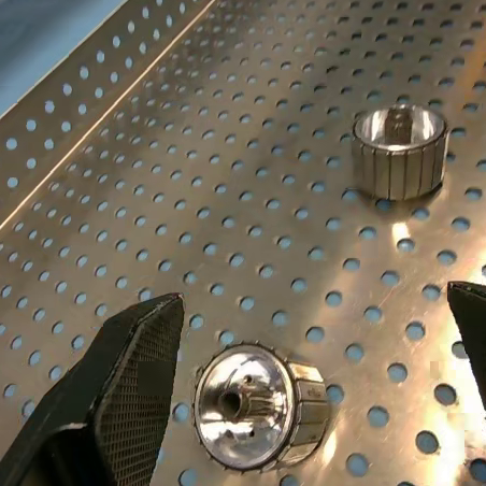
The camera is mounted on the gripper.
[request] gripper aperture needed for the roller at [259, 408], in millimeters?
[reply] 45 millimeters.
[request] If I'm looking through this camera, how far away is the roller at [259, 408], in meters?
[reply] 0.123 meters.
